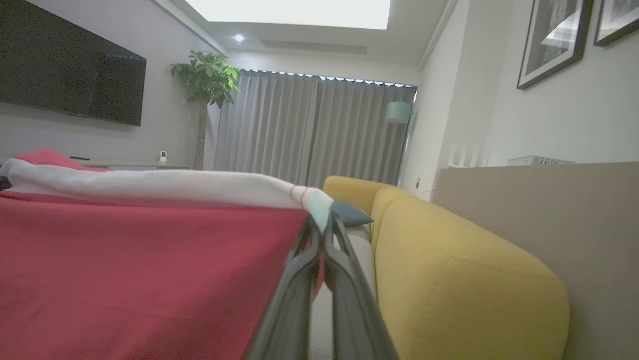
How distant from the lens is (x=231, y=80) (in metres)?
3.333

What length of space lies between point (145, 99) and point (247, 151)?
5.230 ft

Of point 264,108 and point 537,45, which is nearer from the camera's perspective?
point 537,45

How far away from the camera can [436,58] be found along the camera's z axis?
2.454 m

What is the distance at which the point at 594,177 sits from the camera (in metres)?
0.477

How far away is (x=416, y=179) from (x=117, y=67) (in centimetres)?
303.6

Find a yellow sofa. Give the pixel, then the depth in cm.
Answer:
[449, 270], 49.0 cm

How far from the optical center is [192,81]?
305.0cm

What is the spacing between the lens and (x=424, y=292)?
511mm

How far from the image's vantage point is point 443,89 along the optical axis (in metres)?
1.933

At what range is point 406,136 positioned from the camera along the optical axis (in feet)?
11.748

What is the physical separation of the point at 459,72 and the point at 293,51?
9.264ft

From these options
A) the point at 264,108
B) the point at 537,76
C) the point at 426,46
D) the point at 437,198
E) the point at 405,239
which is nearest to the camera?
the point at 405,239

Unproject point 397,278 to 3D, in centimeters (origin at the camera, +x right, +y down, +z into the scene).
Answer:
(22.6, 22.8, 71.7)

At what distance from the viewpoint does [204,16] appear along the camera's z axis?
2.899 m

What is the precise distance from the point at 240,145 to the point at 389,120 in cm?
239.6

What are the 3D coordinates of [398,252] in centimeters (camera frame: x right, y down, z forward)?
(25.1, 16.8, 78.5)

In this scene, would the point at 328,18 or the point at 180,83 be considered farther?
the point at 180,83
